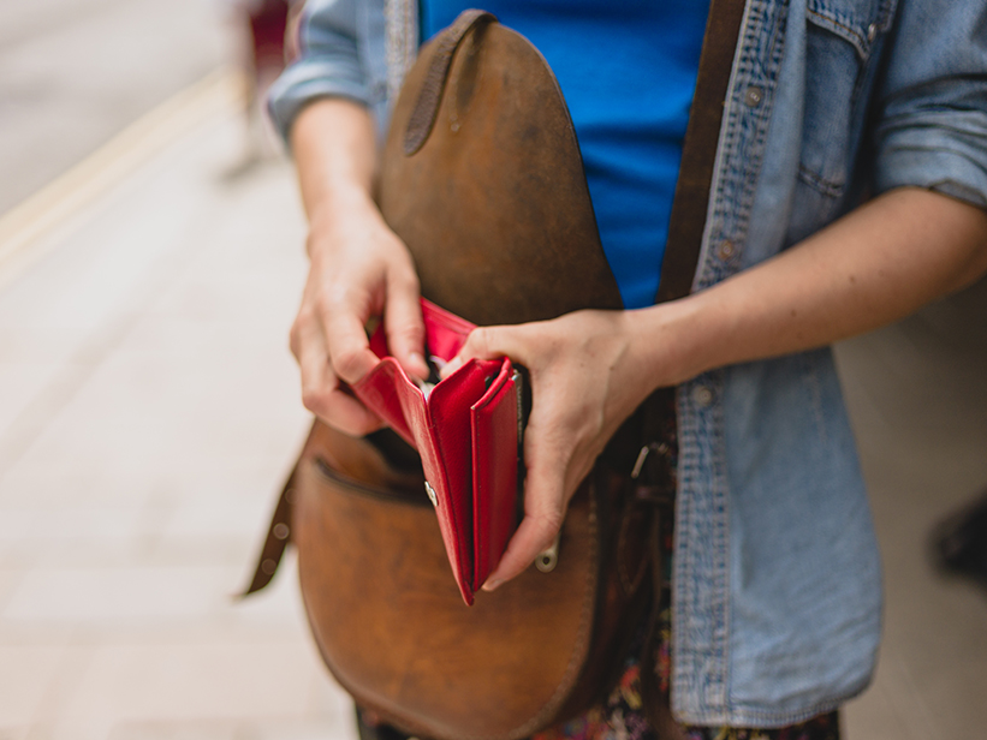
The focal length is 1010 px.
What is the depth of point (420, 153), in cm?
63.6
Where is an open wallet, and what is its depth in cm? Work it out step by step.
Pixel: (457, 440)
Opposite edges: (423, 298), (493, 570)
Span in pixels = sqrt((493 - 423)**2 + (570 - 298)**2) = 281 px
Physical span ~ 15.0 cm
Depth = focal length * physical span / span in pixels = 1010 * 15.0 / 281 = 53.9 cm
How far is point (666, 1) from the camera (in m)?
0.603
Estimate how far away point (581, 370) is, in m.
0.563
